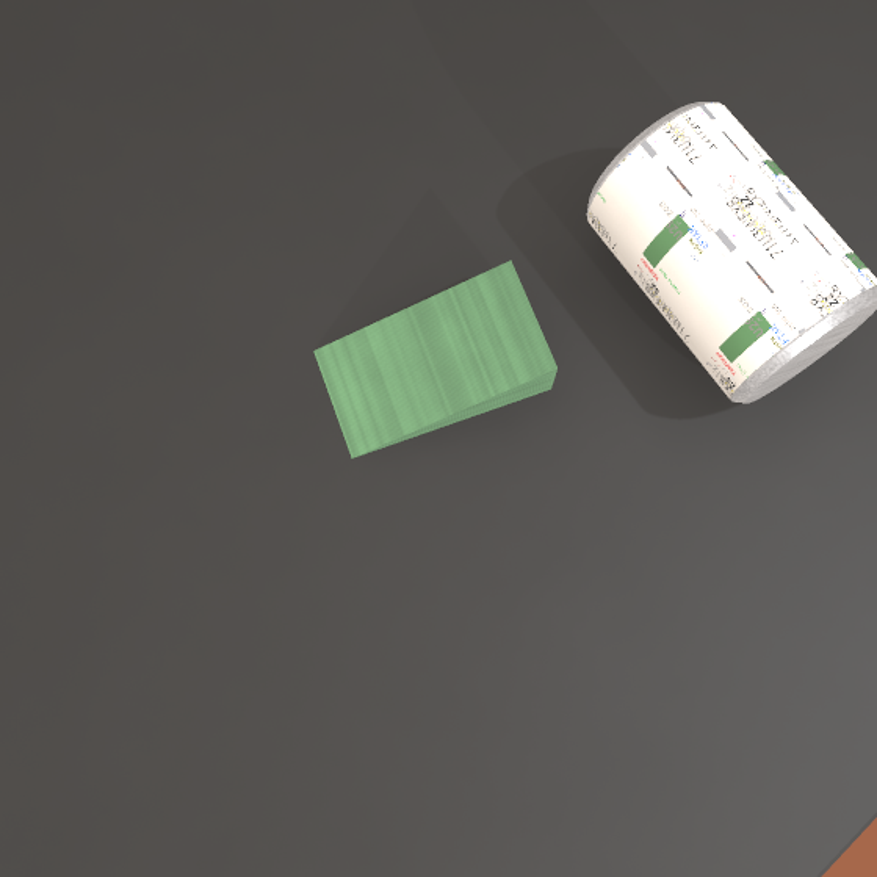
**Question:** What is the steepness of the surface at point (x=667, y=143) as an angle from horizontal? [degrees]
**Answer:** 15

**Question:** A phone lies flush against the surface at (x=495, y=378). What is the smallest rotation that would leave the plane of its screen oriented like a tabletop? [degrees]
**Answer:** 15

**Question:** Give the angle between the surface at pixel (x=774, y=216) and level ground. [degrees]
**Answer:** 7

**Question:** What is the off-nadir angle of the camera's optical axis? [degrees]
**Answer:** 18

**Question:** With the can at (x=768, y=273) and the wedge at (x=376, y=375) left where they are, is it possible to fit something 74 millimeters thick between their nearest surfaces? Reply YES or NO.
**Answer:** NO

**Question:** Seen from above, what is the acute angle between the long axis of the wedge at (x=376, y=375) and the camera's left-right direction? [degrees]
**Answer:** 20

